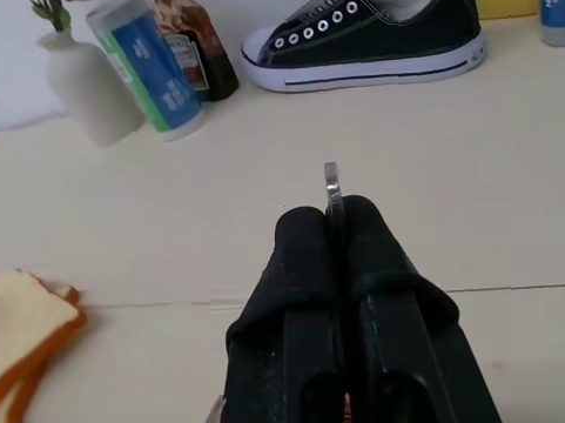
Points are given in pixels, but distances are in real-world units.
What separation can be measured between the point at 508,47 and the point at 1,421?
0.475 meters

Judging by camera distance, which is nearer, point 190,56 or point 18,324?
point 18,324

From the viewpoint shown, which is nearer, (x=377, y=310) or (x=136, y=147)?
(x=377, y=310)

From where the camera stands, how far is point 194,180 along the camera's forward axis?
43.2 centimetres

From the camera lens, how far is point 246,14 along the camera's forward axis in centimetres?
57.8

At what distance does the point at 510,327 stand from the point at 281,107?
322 mm

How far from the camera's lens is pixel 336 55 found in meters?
0.440

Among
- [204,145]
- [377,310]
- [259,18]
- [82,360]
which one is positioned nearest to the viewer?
[377,310]

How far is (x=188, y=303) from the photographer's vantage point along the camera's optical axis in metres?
0.310

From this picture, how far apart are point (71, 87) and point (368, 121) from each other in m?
0.356

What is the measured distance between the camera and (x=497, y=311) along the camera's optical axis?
22.6 cm

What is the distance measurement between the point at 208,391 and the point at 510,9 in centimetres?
42.1

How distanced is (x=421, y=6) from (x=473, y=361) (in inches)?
15.75

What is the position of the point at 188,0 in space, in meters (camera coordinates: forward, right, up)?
(0.492, -0.102, 0.230)

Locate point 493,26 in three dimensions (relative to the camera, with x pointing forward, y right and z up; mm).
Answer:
(440, 205, 179)

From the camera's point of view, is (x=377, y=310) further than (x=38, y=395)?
No

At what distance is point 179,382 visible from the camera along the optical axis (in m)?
0.265

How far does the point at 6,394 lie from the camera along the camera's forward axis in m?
0.296

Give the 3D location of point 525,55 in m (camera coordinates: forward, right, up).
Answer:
(0.385, 0.206, 0.132)

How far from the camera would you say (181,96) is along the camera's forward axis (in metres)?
0.489

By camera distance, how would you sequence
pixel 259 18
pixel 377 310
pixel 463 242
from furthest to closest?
pixel 259 18 > pixel 463 242 > pixel 377 310

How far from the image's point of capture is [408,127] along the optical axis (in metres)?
0.368

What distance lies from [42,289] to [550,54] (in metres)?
0.441
